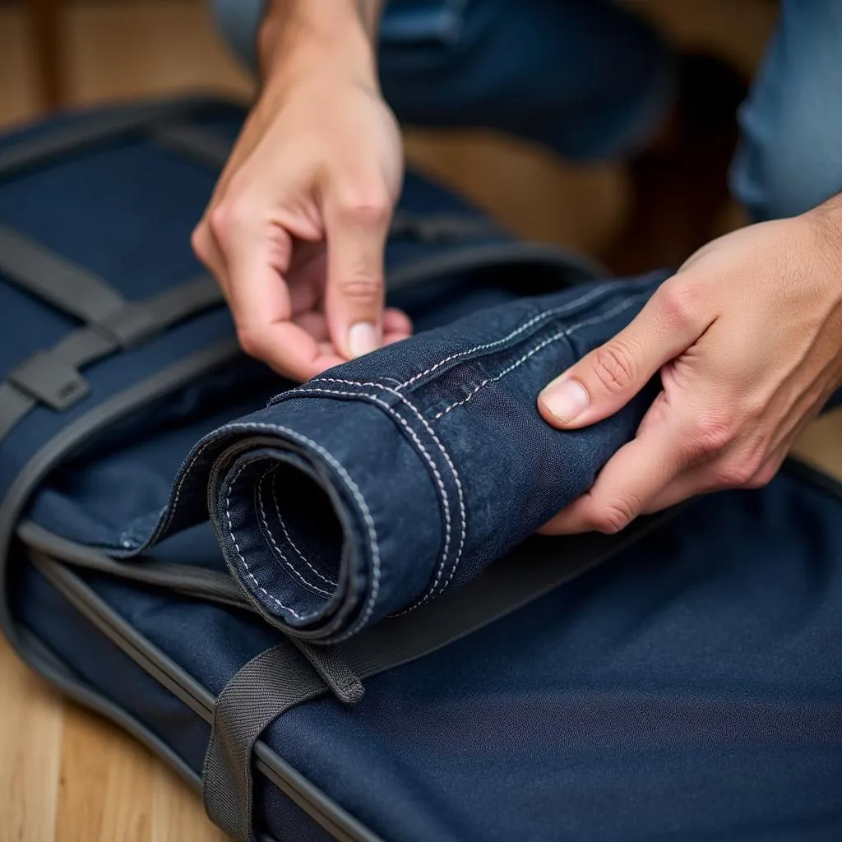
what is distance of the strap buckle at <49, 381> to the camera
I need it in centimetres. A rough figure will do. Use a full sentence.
The camera sees the strap buckle at <49, 381> at a depth of 79 cm.
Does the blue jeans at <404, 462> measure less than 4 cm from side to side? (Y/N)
N
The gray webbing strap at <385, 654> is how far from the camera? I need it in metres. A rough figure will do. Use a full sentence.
The z-distance from the camera to the gray webbing strap at <385, 654> is 0.69 m.
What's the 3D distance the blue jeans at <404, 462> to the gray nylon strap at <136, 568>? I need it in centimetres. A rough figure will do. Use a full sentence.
Taking depth into account, the blue jeans at <404, 462> and the gray nylon strap at <136, 568> are 16 cm apart.
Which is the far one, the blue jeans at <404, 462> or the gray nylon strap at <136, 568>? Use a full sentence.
Between the gray nylon strap at <136, 568> and the blue jeans at <404, 462>, the one that lies farther from the camera is the gray nylon strap.
